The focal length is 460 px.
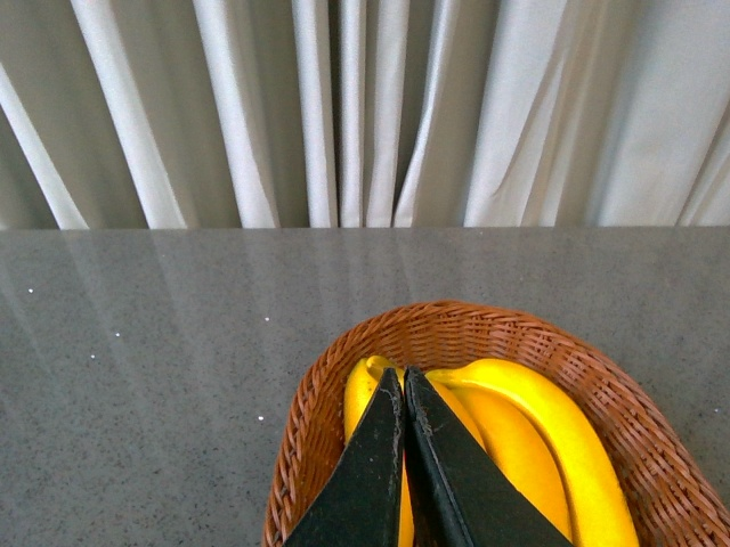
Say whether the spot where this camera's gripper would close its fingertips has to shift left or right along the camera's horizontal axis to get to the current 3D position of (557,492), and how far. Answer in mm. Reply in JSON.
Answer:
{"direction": "right", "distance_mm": 104}

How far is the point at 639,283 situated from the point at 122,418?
21.83 inches

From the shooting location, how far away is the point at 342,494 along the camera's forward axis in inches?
2.50

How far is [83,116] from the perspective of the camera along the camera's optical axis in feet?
1.964

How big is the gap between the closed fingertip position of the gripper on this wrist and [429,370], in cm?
29.5

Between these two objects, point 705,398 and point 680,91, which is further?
point 680,91

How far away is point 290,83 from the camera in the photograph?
56.1 cm

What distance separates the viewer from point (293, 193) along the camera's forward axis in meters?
0.649

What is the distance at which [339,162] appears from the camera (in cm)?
60.3

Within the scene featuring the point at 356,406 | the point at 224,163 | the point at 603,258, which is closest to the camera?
the point at 356,406

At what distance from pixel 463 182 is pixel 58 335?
0.513 metres

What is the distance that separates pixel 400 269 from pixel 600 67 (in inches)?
12.97

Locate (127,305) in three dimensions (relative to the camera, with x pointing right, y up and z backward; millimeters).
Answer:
(-265, -30, -503)

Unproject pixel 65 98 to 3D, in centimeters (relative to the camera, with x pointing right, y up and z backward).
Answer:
(-38.6, 23.2, -57.8)

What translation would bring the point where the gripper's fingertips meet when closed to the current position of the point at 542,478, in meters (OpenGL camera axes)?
(0.098, -0.096, -0.168)

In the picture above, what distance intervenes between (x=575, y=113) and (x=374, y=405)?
57.1 cm

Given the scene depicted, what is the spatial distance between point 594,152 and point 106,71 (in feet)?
1.997

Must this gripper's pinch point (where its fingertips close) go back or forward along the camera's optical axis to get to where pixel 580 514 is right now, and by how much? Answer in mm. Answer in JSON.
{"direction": "forward", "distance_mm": 155}

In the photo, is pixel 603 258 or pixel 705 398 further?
pixel 603 258

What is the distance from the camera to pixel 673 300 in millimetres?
499

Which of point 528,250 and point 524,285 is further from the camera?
point 528,250

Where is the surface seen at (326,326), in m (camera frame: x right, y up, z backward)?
(-0.040, -0.049, -0.469)

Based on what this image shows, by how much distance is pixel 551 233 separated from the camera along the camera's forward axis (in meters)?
0.631

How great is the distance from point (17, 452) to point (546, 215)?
638 millimetres

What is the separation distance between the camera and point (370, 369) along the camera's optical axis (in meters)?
0.314

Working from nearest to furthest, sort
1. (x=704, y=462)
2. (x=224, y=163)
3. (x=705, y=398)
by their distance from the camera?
(x=704, y=462)
(x=705, y=398)
(x=224, y=163)

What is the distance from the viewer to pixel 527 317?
0.367m
